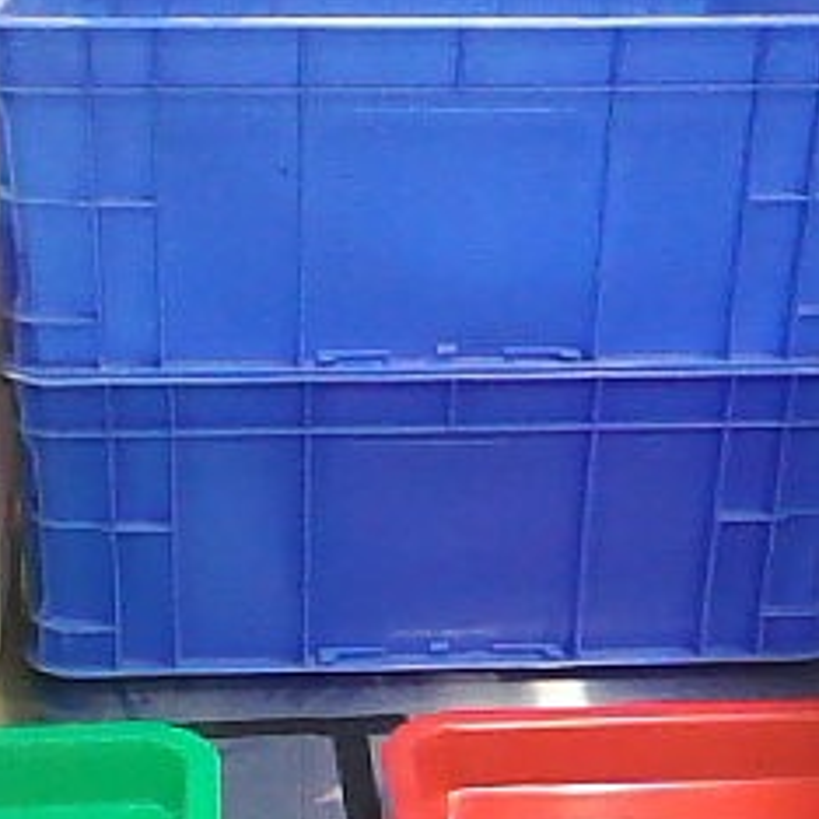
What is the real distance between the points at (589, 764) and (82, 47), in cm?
38.4
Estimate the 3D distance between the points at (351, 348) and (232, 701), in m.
0.192
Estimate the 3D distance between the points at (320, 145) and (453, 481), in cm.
17.4
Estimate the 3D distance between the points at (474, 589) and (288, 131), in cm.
24.4
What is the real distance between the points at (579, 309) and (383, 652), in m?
0.199
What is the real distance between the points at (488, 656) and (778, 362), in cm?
20.2
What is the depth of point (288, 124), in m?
0.759
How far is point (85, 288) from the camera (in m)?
0.783
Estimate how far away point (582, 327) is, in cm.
80.3
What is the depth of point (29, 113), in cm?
74.9
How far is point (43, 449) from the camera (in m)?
0.822
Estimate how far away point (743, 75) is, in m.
0.763
